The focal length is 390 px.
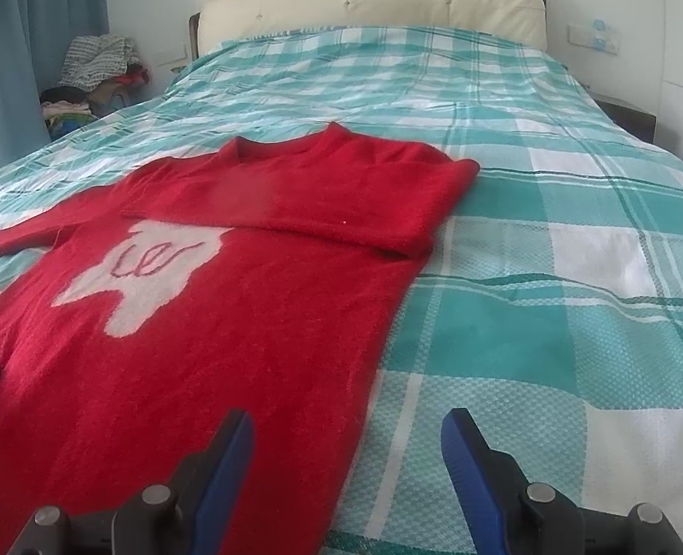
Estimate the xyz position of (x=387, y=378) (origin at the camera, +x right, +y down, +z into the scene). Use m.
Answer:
(0.019, 0.042, 0.160)

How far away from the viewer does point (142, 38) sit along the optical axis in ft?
6.05

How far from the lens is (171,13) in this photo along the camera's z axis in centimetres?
171.6

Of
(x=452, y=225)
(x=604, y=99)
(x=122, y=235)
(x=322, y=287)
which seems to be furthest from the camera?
(x=604, y=99)

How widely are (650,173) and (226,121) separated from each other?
71.2cm

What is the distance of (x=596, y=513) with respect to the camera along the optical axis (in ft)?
0.20

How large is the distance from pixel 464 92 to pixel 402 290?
867 millimetres

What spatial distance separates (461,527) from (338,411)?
2.45 inches

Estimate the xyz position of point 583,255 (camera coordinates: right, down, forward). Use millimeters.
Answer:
(163, -18, 230)

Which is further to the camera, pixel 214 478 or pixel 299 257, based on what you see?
pixel 299 257

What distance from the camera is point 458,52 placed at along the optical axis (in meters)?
1.21

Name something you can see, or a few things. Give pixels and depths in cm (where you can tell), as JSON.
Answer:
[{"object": "blue curtain", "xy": [22, 18]}, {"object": "bed cover", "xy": [627, 324], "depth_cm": 17.1}, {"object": "cream headboard", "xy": [373, 6], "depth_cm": 134.5}]

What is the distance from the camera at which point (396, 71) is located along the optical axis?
113.4 cm

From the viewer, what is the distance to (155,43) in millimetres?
1851

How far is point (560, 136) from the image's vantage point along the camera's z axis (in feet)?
1.45

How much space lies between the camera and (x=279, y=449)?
0.419 feet

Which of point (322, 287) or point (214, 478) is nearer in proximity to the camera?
point (214, 478)

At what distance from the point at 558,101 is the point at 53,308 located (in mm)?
1038
